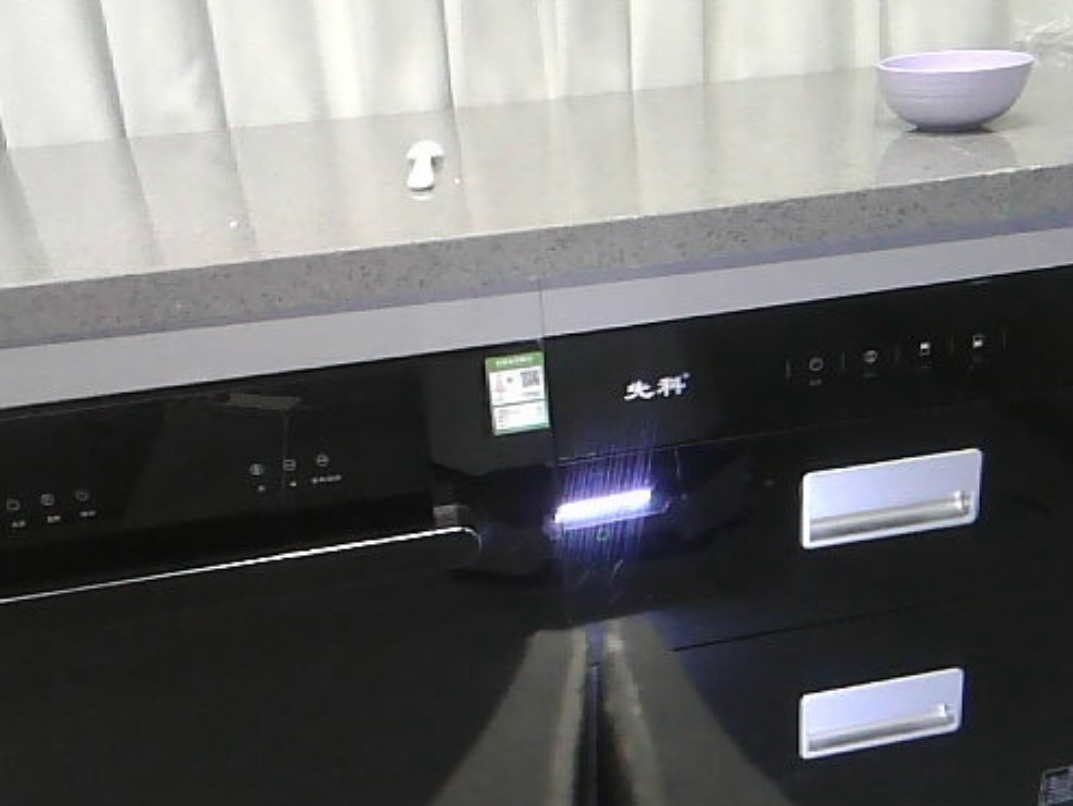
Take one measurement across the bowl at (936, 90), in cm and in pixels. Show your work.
Real span ≈ 11.4 cm
Edge pixels: (882, 90), (1021, 90)
Span in the image = 1021 - 882 = 139 px
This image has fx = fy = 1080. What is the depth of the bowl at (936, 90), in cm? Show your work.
Distance from the camera = focal length * real span / span in the image = 1080 * 11.4 / 139 = 88.6 cm
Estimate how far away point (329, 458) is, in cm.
82.5
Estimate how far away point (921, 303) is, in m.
0.864
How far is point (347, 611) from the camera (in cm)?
87.3
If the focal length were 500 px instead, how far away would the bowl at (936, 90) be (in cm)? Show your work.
Distance from the camera = focal length * real span / span in the image = 500 * 11.4 / 139 = 41.0 cm
